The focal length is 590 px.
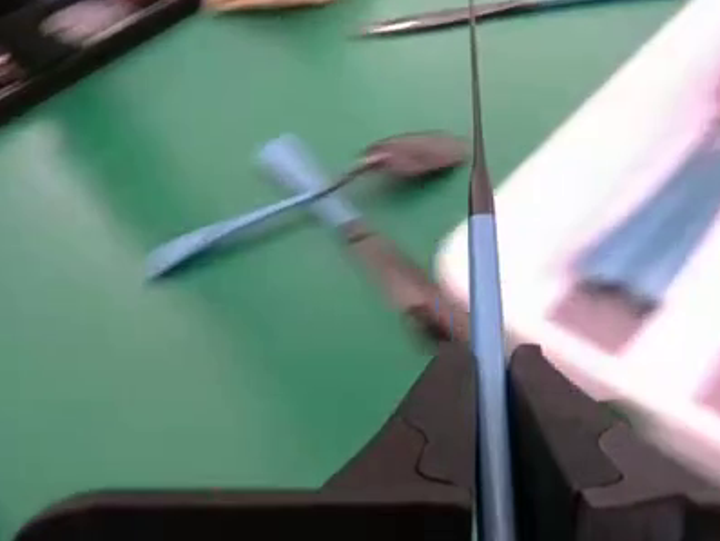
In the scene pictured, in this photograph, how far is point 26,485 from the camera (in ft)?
0.788

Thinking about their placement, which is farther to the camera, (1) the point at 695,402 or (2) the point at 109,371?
(2) the point at 109,371

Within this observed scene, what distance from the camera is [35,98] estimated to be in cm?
51.7

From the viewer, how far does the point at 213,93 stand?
0.435m

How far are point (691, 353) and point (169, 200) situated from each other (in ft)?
0.935

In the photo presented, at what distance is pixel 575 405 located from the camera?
0.075m

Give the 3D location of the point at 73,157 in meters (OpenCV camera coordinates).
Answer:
(-0.199, -0.080, 0.432)

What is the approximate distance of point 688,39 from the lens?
0.229 metres

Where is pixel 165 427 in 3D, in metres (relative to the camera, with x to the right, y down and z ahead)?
(-0.074, 0.061, 0.237)

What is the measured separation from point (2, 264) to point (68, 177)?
0.081 m

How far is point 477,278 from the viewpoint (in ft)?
0.354

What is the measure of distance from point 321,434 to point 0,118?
44.8 centimetres

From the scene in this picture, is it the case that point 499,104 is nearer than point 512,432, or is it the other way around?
point 512,432

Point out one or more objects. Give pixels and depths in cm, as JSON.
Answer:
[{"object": "knife", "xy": [481, 280], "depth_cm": 10.7}]

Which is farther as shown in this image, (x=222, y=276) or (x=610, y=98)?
(x=222, y=276)

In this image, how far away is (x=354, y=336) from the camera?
0.236m

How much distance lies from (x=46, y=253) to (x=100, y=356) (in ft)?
0.361

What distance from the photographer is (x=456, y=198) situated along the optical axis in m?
0.272
